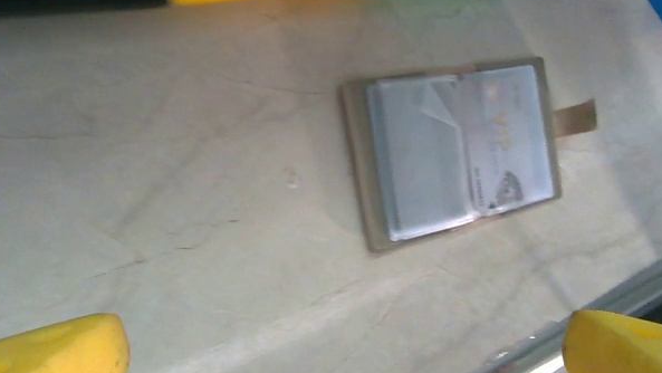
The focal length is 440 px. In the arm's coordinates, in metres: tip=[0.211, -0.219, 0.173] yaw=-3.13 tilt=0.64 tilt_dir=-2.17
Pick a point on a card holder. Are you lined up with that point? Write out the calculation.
Card holder: pixel (453, 152)
Going straight down, the gripper lands at: (229, 251)
Gap right in the image ≈ 0.136 m
Gap up in the image ≈ 0.055 m
Image right, in the arm's axes = (cos(yaw), sin(yaw)) = (cos(-3.13), sin(-3.13)) = (-1.000, -0.012)
Image up, in the arm's axes = (-sin(yaw), cos(yaw)) = (0.012, -1.000)
Move = gap right × image right + gap up × image up = 0.136 × (-1.000, -0.012) + 0.055 × (0.012, -1.000) = (-0.135, -0.057) m
Goal = tip + move = (0.211, -0.219) + (-0.135, -0.057) = (0.076, -0.276) m
Length of the move = √((-0.135)² + (-0.057)²) = 0.147 m
Lined up (within 0.02 m)? 0.147 ≥ 0.02, so no
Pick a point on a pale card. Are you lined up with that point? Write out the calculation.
Pale card: pixel (510, 139)
Going straight down, the gripper lands at: (229, 251)
Gap right in the image ≈ 0.184 m
Gap up in the image ≈ 0.066 m
Image right, in the arm's axes = (cos(yaw), sin(yaw)) = (cos(-3.13), sin(-3.13)) = (-1.000, -0.012)
Image up, in the arm's axes = (-sin(yaw), cos(yaw)) = (0.012, -1.000)
Move = gap right × image right + gap up × image up = 0.184 × (-1.000, -0.012) + 0.066 × (0.012, -1.000) = (-0.183, -0.068) m
Goal = tip + move = (0.211, -0.219) + (-0.183, -0.068) = (0.028, -0.287) m
Length of the move = √((-0.183)² + (-0.068)²) = 0.195 m
Lined up (within 0.02 m)? 0.195 ≥ 0.02, so no
